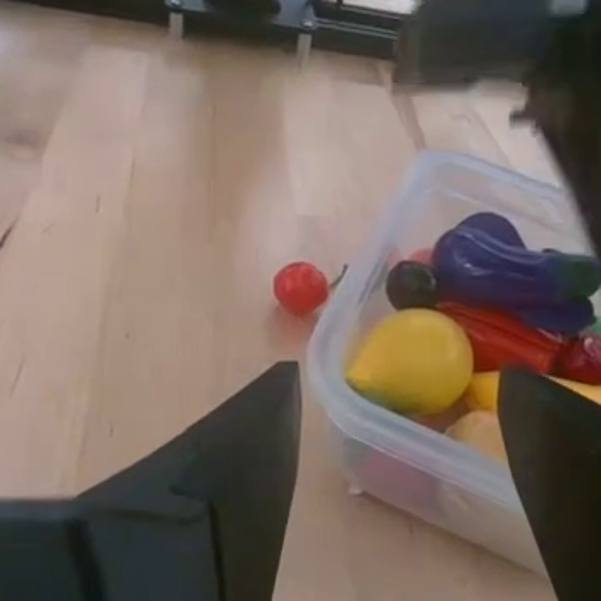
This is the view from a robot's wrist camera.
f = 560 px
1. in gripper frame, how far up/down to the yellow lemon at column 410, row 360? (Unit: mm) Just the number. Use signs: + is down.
40
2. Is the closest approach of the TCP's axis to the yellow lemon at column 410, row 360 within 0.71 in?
no
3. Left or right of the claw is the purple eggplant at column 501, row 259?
right
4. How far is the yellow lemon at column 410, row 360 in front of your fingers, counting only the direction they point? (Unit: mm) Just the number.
100
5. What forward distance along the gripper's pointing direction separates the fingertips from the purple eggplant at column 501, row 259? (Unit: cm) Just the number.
14.0
